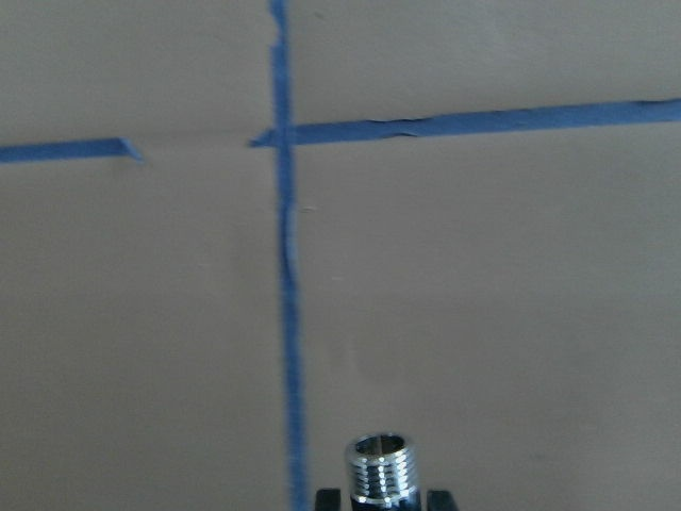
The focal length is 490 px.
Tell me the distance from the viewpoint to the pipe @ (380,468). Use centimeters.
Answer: approx. 13.9 cm
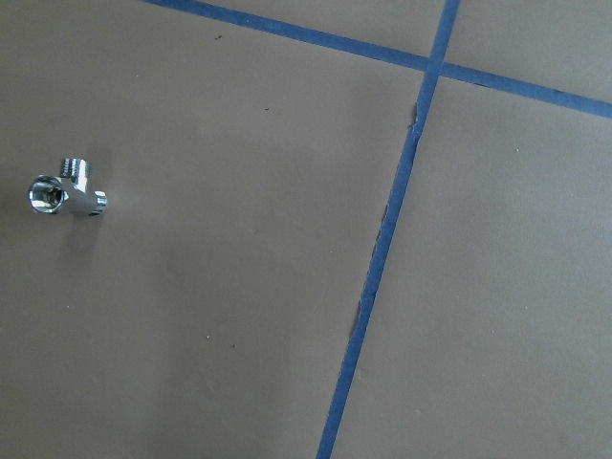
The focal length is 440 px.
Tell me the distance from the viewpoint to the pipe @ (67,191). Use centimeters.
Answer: approx. 28.5 cm
